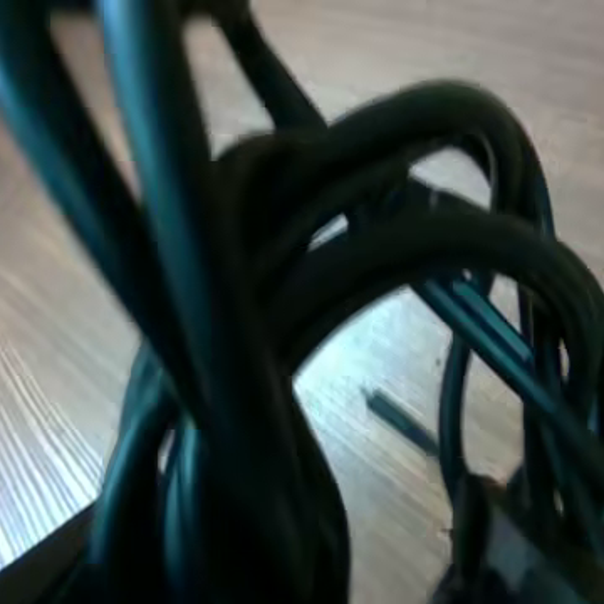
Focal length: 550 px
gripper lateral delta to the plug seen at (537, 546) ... 1.1in right
